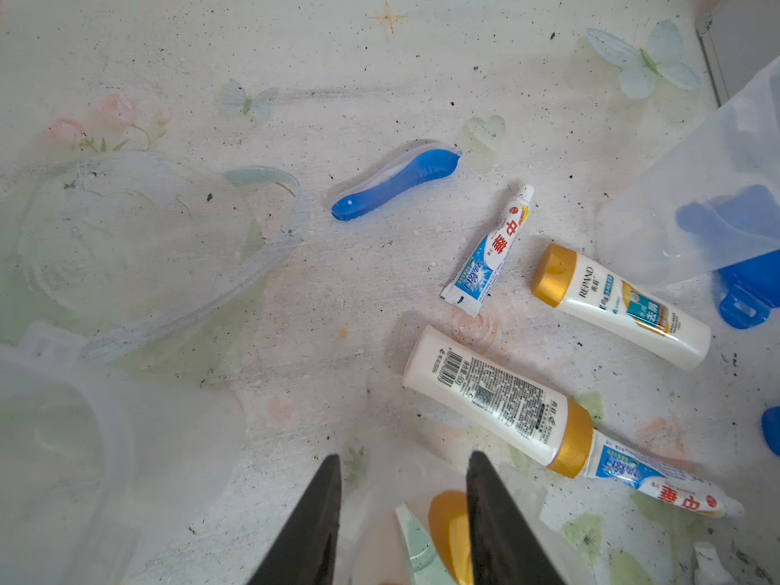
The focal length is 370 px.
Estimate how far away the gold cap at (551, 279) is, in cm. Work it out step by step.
True size ≈ 3.8 cm
Opposite edges: (543, 301), (564, 248)
Size in pixels = √((564 - 543)² + (301 - 248)²) = 57 px
Distance from the camera = focal length · true size / size in pixels = 370 · 3.8 / 57 = 24.7 cm
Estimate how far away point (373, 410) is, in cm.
23.3
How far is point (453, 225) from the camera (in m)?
0.278
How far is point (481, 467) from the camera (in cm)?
8.8
